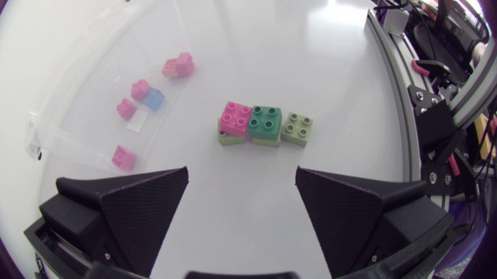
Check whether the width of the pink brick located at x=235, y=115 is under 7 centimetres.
yes
